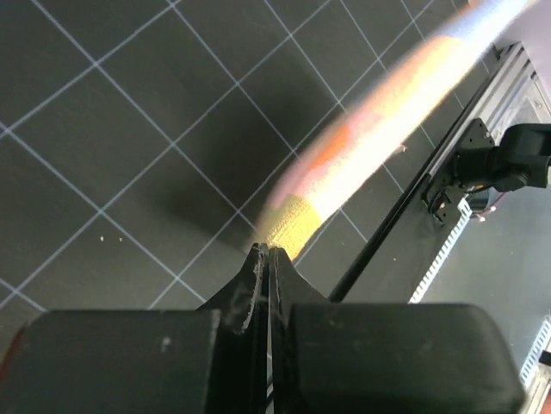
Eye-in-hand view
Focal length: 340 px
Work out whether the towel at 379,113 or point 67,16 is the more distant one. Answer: point 67,16
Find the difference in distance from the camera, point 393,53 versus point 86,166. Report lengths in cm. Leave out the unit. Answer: 17.8
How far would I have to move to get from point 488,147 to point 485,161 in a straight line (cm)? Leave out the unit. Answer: 2.6
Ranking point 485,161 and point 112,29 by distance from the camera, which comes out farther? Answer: point 485,161
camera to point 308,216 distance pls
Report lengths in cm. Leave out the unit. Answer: 14.6
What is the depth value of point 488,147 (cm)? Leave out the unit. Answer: 52.3
